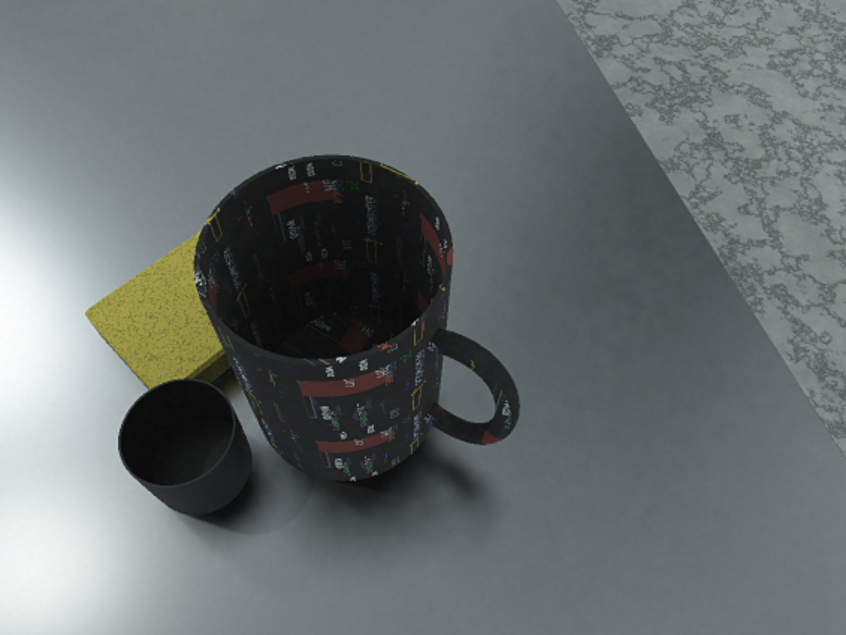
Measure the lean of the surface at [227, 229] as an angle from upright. about 0 degrees
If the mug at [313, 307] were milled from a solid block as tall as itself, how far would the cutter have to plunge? about 0.125 meters
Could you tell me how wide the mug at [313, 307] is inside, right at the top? about 0.094 meters
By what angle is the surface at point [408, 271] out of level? about 90 degrees
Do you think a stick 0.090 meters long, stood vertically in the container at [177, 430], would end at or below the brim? no
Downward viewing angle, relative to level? about 59 degrees
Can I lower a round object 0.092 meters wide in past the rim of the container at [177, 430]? no
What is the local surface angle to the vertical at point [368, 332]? about 90 degrees
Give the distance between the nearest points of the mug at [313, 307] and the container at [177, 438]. about 0.007 meters
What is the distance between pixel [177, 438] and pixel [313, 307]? about 0.097 meters
